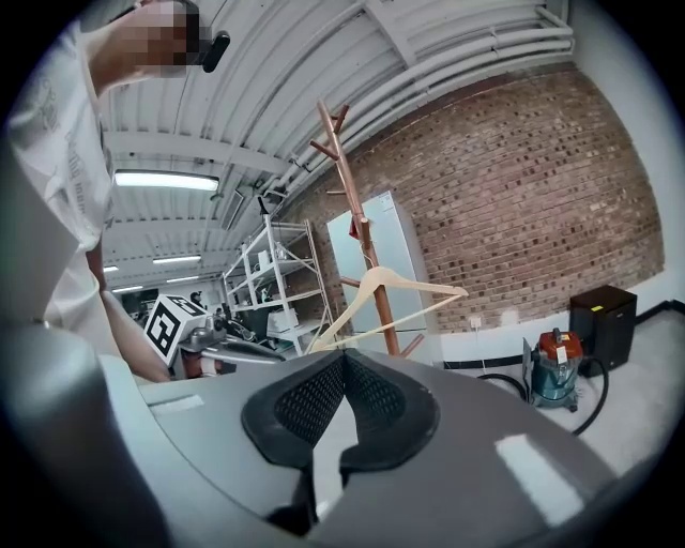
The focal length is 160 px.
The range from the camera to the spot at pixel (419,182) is 129 centimeters.
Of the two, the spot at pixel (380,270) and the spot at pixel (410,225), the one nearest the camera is the spot at pixel (380,270).
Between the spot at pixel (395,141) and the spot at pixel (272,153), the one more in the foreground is the spot at pixel (395,141).
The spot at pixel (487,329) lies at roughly 105 centimeters from the camera.
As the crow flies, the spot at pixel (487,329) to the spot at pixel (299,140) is 284 centimeters.
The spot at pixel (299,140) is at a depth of 169 centimeters.
